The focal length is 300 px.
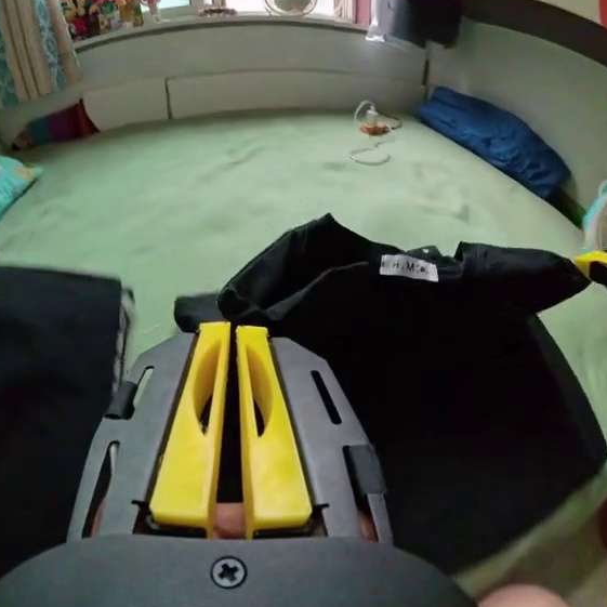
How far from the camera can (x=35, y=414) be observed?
199 mm

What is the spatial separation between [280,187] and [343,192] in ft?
0.510

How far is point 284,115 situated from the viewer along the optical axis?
1312 mm

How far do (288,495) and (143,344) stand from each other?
37.3 cm

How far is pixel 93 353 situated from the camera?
288mm

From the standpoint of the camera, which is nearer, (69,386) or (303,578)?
(303,578)

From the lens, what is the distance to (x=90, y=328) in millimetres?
304

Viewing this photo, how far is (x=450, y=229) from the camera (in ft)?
2.190

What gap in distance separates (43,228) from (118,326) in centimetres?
52.3

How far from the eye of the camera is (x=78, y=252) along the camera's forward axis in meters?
0.503

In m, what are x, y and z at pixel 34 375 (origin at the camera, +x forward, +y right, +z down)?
(0.217, -0.269, 0.066)

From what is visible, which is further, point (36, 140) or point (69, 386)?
point (36, 140)

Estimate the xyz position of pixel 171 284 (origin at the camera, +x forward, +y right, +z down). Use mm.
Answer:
(454, -209, -35)

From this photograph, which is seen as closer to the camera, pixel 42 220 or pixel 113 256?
pixel 113 256

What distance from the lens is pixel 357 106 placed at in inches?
59.71

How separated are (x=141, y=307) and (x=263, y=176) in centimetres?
52.4

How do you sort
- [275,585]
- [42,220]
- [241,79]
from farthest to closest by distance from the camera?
1. [241,79]
2. [42,220]
3. [275,585]

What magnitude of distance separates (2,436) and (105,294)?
23.4 centimetres

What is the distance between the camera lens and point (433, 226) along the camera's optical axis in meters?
0.665

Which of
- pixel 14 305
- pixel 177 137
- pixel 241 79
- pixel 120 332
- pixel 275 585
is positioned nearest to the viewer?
pixel 275 585

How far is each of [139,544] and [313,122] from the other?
4.804 ft

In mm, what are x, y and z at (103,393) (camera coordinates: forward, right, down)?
(268, -215, 94)

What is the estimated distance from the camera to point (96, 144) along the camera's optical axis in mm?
1025
